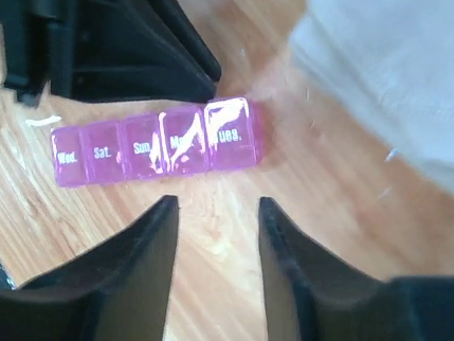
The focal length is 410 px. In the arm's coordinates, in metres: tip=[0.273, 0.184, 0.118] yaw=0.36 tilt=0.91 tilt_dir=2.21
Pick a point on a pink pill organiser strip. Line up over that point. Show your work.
Pink pill organiser strip: pixel (189, 139)
Where the gripper would land: (280, 184)
Offset right in the picture ≈ -0.048 m
Offset up in the picture ≈ 0.027 m
Picture right, in the arm's axes = (cos(yaw), sin(yaw)) = (cos(0.36), sin(0.36)) = (0.936, 0.352)
Picture up, in the arm's axes = (-sin(yaw), cos(yaw)) = (-0.352, 0.936)
Move = offset right × picture right + offset up × picture up = -0.048 × (0.936, 0.352) + 0.027 × (-0.352, 0.936) = (-0.054, 0.008) m
Goal = tip + move = (0.273, 0.184) + (-0.054, 0.008) = (0.219, 0.192) m
Distance to move = √((-0.054)² + 0.008²) = 0.055 m
Lined up to begin with (within 0.02 m)? 0.055 ≥ 0.02, so no
